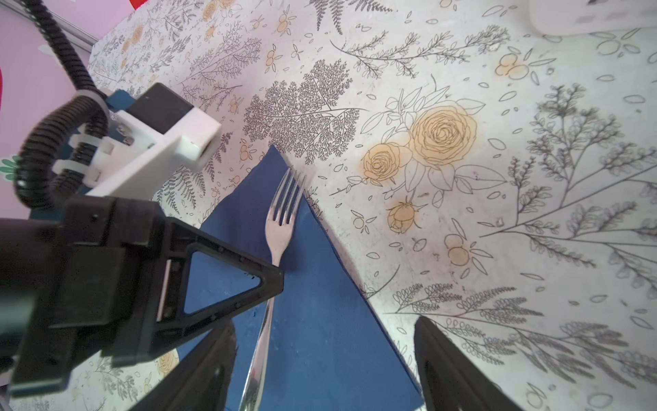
From the hand's current position, the shiny metal fork located at (284, 210) is to the left.
To line the gripper up with the napkin located at (320, 338), it should move 0.1 in to the left and 2.6 in down.
